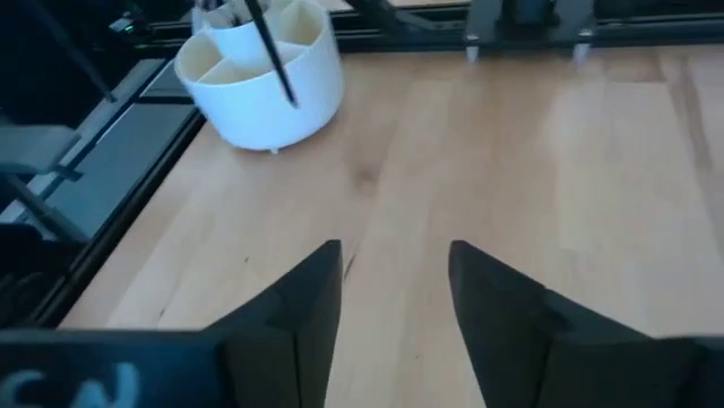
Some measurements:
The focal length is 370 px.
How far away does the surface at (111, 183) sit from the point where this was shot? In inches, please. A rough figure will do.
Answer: 16 in
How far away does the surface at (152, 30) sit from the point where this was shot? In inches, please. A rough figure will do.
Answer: 22 in
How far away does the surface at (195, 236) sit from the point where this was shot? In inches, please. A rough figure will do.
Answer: 13 in
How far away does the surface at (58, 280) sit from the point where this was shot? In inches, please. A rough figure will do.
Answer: 13 in
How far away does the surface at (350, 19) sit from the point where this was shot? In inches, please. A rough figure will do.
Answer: 18 in
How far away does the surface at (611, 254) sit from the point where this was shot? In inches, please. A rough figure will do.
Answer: 10 in
